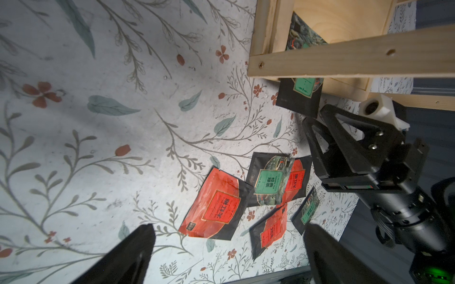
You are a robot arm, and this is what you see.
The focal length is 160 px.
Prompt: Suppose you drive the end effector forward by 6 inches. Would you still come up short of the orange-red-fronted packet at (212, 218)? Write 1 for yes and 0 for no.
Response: 0

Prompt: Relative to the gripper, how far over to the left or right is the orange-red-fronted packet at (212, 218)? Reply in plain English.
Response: The side-to-side move that centers the gripper on the orange-red-fronted packet at (212, 218) is 1.8 centimeters to the left.

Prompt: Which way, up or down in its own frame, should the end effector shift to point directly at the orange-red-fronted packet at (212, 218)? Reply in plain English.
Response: For pointing at the orange-red-fronted packet at (212, 218), the required vertical shift in the gripper frame is down.

